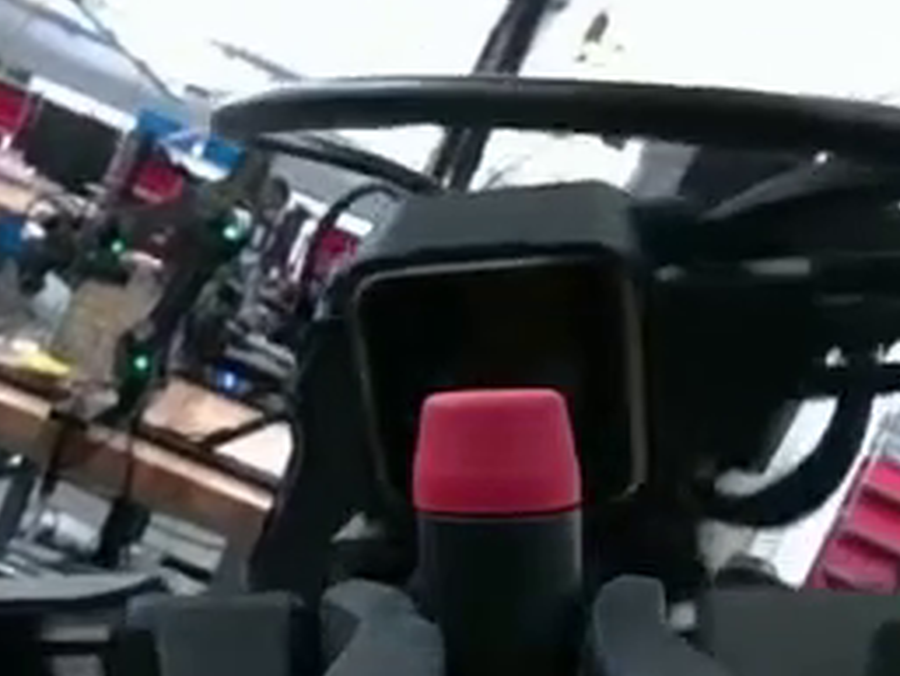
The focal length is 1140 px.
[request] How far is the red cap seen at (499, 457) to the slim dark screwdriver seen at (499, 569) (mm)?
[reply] 9
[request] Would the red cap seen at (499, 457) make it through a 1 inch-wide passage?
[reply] yes
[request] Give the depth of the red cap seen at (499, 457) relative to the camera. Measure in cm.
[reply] 9.5
